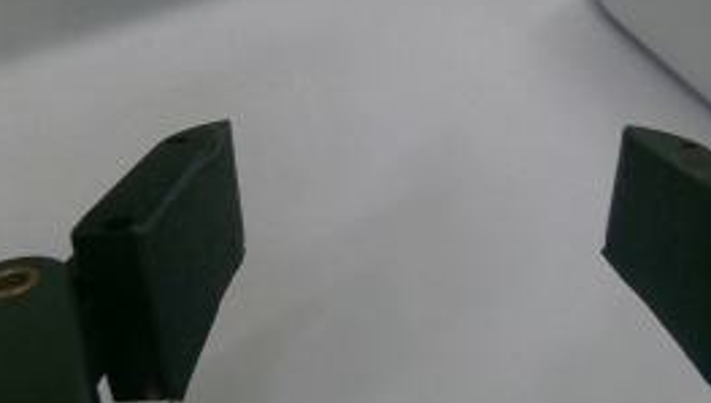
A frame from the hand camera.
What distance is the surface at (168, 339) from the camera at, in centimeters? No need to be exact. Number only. 8
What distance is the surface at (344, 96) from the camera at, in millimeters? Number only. 185
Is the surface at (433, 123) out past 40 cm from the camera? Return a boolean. false
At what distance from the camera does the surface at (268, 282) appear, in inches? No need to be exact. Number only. 6
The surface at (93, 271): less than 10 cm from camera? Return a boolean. true
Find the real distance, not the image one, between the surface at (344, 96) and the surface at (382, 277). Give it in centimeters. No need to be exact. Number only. 6
